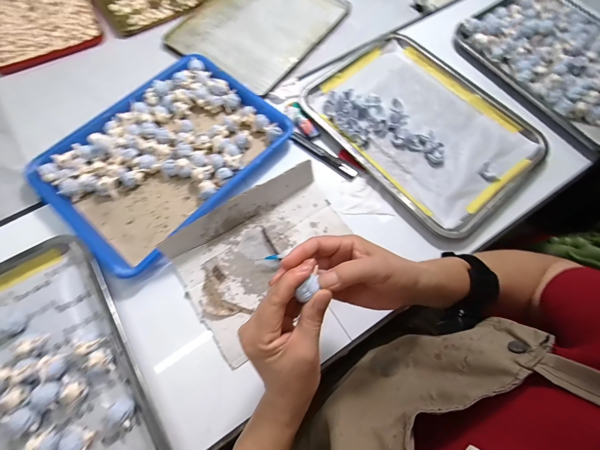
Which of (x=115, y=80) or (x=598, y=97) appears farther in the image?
(x=115, y=80)

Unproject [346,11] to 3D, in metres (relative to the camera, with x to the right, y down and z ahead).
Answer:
(0.089, -0.402, 0.564)

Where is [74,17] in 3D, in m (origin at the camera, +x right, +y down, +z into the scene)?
(-0.408, -0.376, 0.541)

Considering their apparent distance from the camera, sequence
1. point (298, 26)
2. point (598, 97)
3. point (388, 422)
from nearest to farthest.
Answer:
point (388, 422) < point (598, 97) < point (298, 26)

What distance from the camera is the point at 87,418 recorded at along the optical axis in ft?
1.113

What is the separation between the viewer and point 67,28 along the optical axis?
538mm

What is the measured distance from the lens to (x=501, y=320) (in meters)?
0.279

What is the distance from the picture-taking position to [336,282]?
0.847ft

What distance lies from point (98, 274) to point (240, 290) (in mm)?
180

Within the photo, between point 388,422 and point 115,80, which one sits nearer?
point 388,422

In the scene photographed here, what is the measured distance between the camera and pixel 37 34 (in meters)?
0.526

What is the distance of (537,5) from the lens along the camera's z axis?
0.467 metres

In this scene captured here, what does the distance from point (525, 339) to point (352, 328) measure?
185 millimetres

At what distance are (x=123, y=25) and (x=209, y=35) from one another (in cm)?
15.8

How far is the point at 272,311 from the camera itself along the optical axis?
0.242 m

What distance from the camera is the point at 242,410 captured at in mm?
375

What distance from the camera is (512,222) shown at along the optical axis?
0.422 m

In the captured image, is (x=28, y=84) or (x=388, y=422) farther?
(x=28, y=84)

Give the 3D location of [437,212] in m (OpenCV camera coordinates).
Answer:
(0.199, -0.019, 0.433)

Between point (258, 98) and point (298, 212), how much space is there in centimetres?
20.4

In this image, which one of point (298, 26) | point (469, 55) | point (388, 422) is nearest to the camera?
point (388, 422)

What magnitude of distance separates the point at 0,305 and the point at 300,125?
478 mm

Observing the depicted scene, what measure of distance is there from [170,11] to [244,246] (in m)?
0.489
